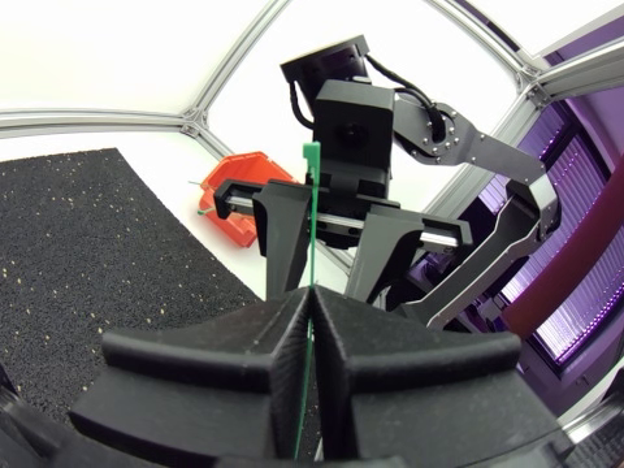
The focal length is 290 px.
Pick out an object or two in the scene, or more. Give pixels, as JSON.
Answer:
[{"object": "red box", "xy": [247, 170]}, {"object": "tie", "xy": [315, 172]}]

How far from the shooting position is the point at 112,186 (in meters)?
0.406

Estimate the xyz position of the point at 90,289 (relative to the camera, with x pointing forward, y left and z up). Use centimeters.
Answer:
(26.6, 25.4, -6.9)

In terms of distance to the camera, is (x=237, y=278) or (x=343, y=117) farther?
(x=237, y=278)

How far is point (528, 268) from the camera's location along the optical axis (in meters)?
2.271

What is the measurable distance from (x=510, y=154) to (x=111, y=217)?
537 mm

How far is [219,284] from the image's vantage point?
0.438 m

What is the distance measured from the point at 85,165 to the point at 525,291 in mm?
2612

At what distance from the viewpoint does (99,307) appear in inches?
10.24

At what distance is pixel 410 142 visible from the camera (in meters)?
0.221

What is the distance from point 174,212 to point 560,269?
8.056 ft

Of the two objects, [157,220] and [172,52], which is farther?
[172,52]

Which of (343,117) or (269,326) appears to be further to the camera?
(343,117)

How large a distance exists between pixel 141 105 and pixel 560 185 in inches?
121.17

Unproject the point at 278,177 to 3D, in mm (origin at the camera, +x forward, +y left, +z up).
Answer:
(711, 81, 138)

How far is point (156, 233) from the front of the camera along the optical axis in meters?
0.417

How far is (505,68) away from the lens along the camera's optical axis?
59.0 cm

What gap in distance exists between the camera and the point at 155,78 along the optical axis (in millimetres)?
578
